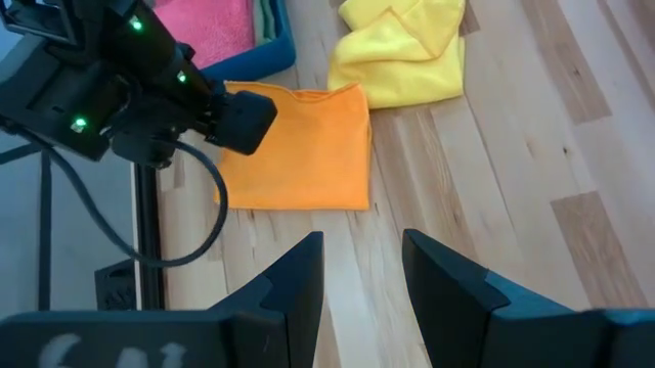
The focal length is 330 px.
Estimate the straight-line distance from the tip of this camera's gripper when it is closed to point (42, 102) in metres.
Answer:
0.237

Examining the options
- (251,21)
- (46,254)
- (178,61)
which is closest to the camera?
(178,61)

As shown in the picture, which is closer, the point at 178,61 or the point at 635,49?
the point at 178,61

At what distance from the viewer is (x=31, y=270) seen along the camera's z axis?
159.0cm

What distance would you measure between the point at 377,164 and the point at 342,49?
15.1cm

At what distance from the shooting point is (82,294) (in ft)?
4.848

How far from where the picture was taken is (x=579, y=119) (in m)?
0.361

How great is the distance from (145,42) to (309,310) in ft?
0.848

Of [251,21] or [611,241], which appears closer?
[611,241]

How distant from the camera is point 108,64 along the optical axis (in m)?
0.237

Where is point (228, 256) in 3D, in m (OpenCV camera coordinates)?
(-0.134, 0.090, 0.436)

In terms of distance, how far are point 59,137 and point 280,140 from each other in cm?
24.4

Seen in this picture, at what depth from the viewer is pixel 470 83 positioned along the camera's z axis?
402mm

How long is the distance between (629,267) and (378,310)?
0.828 feet

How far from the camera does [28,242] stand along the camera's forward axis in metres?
1.636

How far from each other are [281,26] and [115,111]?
24.6 cm

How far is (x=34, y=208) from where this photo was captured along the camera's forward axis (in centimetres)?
167.5

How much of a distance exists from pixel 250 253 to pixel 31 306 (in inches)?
70.03

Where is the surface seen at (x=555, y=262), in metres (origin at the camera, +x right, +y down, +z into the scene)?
(0.232, 0.077, 0.339)

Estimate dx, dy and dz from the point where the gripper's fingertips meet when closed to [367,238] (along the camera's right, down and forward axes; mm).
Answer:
(34, 41, 284)

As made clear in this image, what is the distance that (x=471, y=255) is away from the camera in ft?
1.185

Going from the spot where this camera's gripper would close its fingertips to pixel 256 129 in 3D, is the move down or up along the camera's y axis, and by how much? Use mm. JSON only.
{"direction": "up", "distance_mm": 75}

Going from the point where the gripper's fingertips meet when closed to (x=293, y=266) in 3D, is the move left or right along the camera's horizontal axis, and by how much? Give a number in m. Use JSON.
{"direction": "left", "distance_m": 0.019}

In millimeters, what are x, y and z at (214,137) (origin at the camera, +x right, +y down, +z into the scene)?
(-115, -50, 329)

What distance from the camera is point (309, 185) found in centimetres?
41.3

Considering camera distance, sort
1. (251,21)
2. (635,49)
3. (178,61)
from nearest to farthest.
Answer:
(178,61), (635,49), (251,21)

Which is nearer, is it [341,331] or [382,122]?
[341,331]
